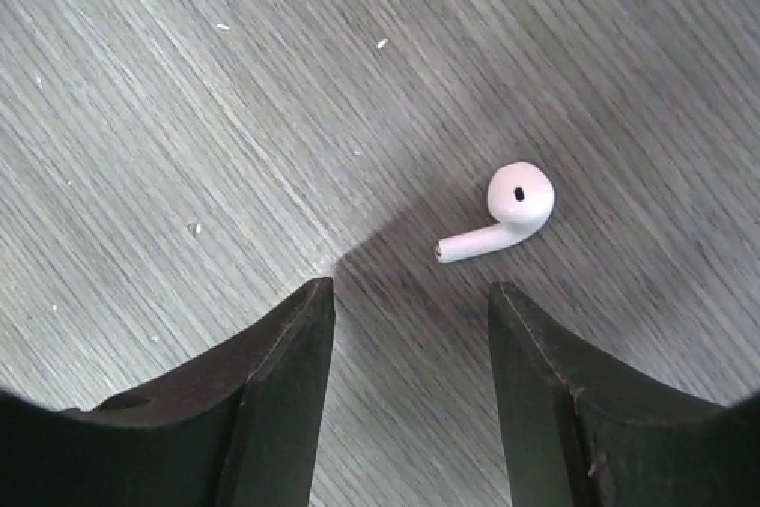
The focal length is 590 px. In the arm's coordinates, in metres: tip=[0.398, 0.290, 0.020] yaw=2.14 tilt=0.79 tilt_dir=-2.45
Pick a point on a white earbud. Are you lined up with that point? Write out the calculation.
White earbud: at (521, 196)
Where the gripper would land if it went straight down: (411, 288)
Error right in the image ≈ 0.027 m
Error up in the image ≈ 0.024 m
Image right, in the arm's axes = (cos(yaw), sin(yaw)) = (cos(2.14), sin(2.14)) = (-0.539, 0.842)
Image up, in the arm's axes = (-sin(yaw), cos(yaw)) = (-0.842, -0.539)
Move = error right × image right + error up × image up = 0.027 × (-0.539, 0.842) + 0.024 × (-0.842, -0.539) = (-0.035, 0.010) m
New position = tip + move = (0.398, 0.290) + (-0.035, 0.010) = (0.363, 0.300) m
Distance to move = √((-0.035)² + 0.010²) = 0.036 m
Lined up (within 0.02 m)? 0.036 ≥ 0.02, so no
